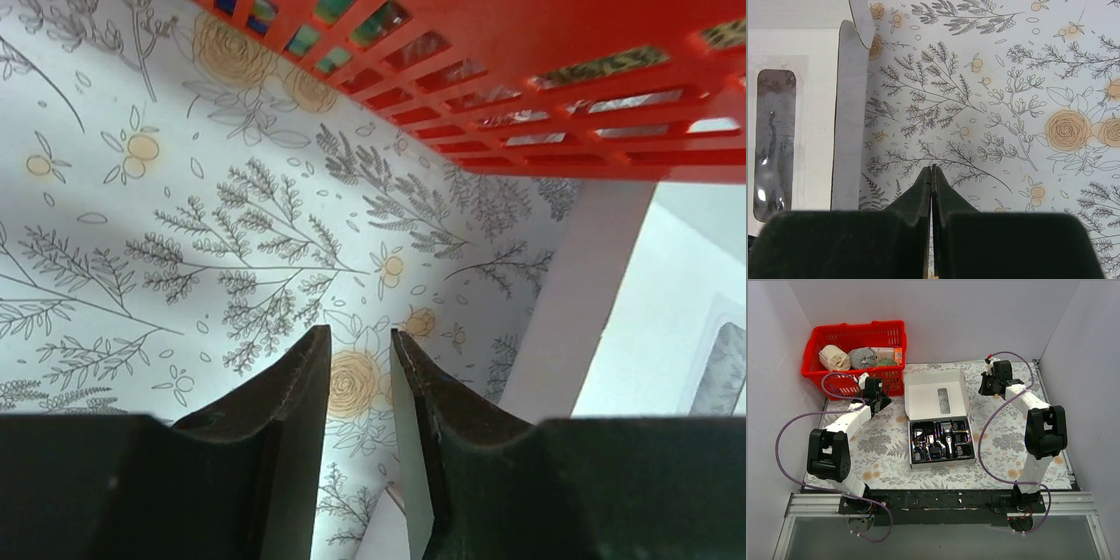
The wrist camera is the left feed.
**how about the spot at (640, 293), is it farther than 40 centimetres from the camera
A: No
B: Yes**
A

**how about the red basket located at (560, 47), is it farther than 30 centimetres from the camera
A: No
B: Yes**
A

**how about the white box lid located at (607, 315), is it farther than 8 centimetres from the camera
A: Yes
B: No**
A

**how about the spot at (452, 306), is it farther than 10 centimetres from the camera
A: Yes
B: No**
A

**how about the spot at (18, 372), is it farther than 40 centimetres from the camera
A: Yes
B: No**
B

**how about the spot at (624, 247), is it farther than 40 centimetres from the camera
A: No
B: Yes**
A

